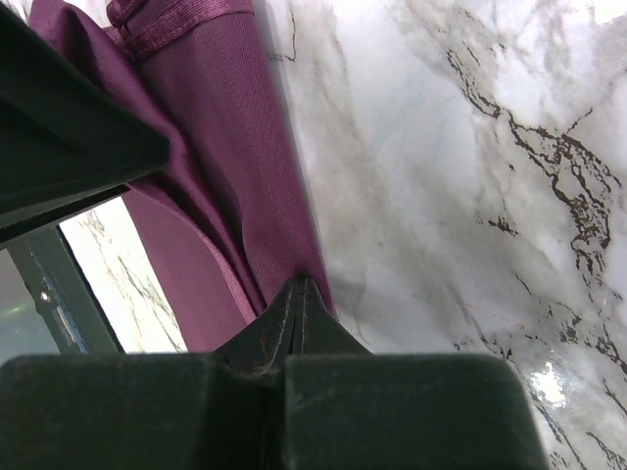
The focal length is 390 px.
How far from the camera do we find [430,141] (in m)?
0.109

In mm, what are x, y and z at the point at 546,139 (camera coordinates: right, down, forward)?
(56, -24, 93)

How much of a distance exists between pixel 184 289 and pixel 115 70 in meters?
0.100

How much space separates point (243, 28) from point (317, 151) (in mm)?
46

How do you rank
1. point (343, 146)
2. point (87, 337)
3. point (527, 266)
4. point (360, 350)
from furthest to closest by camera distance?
point (87, 337) > point (343, 146) > point (527, 266) > point (360, 350)

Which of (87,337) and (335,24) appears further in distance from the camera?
(87,337)

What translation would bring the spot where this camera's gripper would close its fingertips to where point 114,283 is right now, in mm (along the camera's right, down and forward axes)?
(-134, 12, 115)

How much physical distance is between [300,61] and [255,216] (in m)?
0.055

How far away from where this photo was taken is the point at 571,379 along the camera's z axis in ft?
0.353

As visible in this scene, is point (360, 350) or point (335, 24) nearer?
point (360, 350)

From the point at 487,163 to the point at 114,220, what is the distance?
8.50 inches

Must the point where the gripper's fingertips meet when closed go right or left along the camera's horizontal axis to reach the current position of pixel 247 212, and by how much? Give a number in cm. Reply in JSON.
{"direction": "left", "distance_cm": 1.9}

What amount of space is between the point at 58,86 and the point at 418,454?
13.2cm

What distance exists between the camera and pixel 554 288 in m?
0.103

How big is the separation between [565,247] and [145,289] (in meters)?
0.225

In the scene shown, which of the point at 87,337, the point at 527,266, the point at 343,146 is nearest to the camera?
the point at 527,266

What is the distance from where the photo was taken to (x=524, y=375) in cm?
11.5

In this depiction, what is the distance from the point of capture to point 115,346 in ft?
0.994

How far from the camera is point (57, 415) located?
0.031 m

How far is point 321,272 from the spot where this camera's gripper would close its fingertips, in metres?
0.011

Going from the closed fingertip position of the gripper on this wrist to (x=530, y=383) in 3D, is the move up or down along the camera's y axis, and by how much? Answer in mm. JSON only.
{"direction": "down", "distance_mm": 25}

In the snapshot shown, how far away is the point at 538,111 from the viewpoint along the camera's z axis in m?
0.092

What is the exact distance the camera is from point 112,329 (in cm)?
29.5

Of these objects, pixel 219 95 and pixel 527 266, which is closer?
pixel 527 266

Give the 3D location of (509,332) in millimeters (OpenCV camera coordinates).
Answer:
(58, 28, 114)

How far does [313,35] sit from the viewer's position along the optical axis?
0.119 meters

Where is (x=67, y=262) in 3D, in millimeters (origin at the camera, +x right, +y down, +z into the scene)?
(-198, 21, 303)
